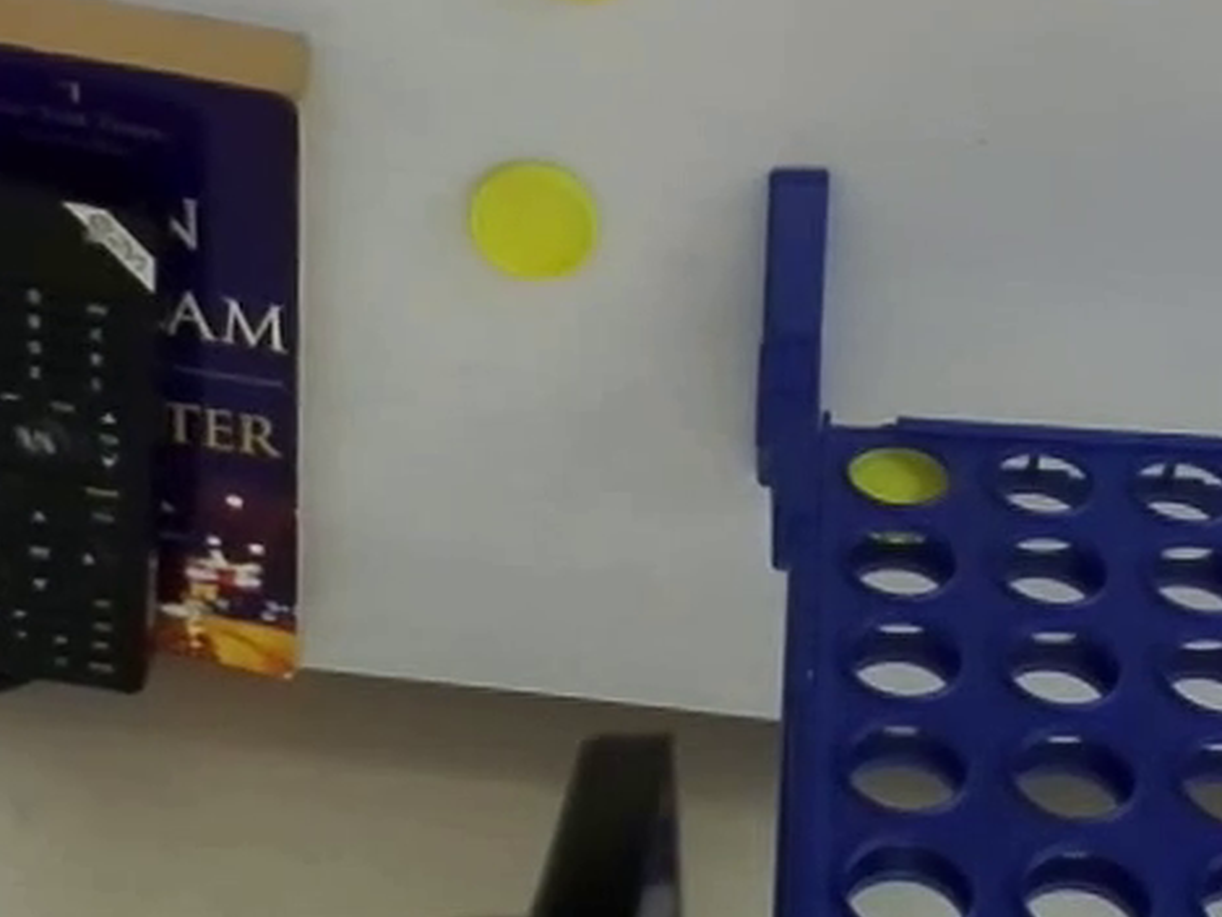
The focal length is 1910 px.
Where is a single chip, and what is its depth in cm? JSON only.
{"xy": [532, 220], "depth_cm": 49.1}
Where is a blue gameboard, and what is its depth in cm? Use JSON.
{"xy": [996, 889], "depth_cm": 37.2}
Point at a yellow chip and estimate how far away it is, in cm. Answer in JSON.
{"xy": [895, 475], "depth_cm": 47.2}
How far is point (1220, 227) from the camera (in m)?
0.494
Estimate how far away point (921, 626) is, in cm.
42.8
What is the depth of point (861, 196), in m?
0.488
